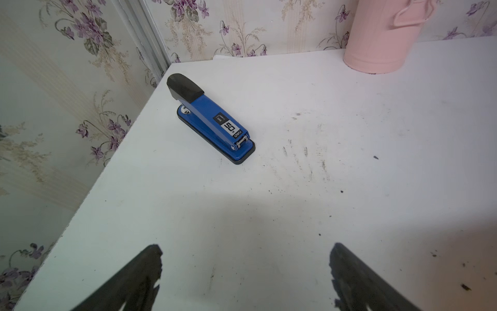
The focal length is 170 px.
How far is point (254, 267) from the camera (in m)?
0.154
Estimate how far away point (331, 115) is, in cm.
24.5
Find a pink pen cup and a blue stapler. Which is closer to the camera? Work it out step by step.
Pink pen cup: pixel (381, 40), depth ≈ 24.5 cm
Blue stapler: pixel (212, 118), depth ≈ 21.2 cm
Comparison: 21.2 < 24.5
Closer: blue stapler
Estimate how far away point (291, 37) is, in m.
0.360
